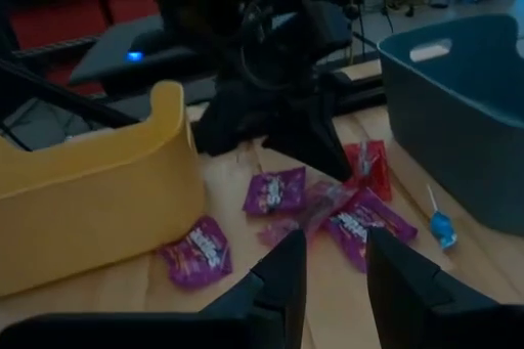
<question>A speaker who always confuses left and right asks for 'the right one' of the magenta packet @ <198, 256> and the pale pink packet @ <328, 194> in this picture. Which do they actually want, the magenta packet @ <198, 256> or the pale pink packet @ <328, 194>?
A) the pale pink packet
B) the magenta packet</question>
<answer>B)</answer>
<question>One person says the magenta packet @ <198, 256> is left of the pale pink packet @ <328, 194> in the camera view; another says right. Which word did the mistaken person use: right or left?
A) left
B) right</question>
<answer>B)</answer>
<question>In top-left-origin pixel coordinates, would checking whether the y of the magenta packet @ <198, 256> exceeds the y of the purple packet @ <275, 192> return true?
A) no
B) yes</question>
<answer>B)</answer>
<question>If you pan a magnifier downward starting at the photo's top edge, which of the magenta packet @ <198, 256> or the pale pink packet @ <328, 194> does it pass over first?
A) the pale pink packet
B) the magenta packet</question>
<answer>A)</answer>
